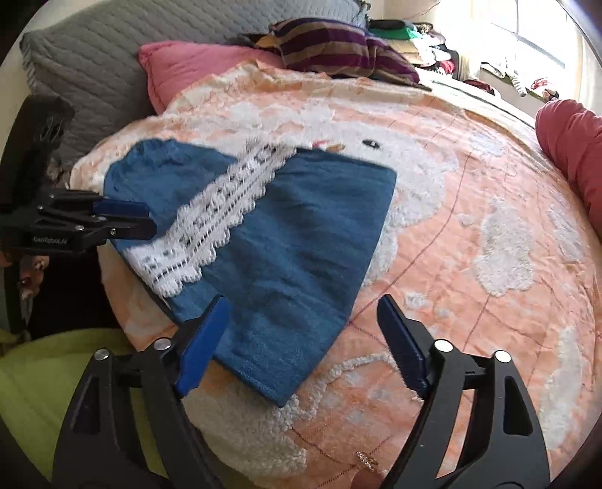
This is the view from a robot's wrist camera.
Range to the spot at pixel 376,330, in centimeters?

13.8 centimeters.

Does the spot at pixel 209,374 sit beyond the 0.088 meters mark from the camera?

Yes.

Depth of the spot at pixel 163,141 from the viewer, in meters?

0.269 meters.

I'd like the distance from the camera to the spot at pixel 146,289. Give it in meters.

0.165 meters.

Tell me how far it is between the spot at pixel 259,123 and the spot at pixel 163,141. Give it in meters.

0.203 meters.

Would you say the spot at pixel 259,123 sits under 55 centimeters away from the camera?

Yes.

